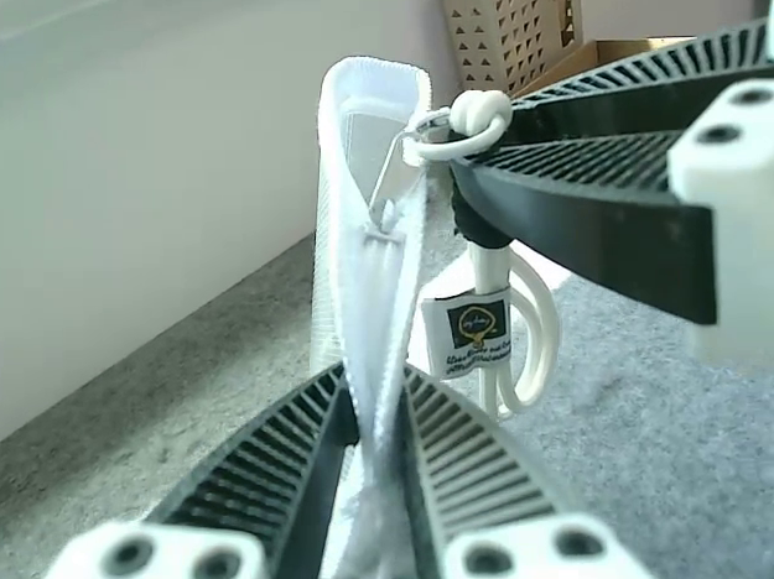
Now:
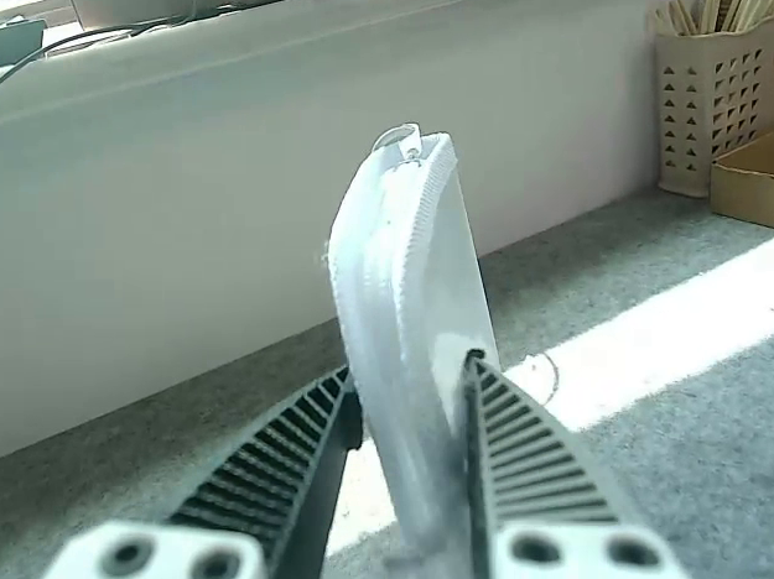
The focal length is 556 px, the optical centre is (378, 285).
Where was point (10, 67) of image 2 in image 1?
out of view
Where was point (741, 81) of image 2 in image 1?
[522, 16]
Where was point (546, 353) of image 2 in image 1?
hidden
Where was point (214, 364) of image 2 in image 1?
[26, 416]
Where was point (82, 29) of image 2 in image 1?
out of view
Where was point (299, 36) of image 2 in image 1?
[26, 23]
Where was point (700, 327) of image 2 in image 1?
hidden
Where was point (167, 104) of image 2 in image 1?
out of view
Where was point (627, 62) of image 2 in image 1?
[414, 10]
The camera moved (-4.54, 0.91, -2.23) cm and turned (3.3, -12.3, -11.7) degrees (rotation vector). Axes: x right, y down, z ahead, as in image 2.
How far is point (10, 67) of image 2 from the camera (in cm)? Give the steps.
In image 1: out of view, so can't triangulate
Depth by eye ≈ 33.7 cm
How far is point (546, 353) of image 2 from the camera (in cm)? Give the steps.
In image 1: hidden, so can't triangulate
Depth by eye ≈ 41.6 cm
